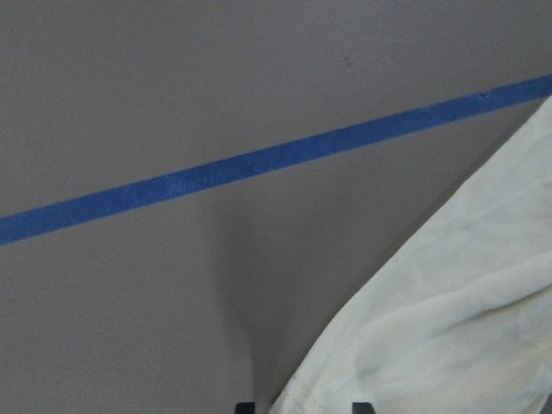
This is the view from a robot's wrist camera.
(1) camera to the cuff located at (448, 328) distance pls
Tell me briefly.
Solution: Maybe 174 millimeters.
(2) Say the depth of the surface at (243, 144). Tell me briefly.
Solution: Somewhere near 166 millimeters.
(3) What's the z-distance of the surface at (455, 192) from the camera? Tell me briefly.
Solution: Roughly 179 millimeters.
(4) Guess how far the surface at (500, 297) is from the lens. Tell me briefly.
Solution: Roughly 177 millimeters.
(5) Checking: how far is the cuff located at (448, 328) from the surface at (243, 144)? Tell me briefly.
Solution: Around 118 millimeters.
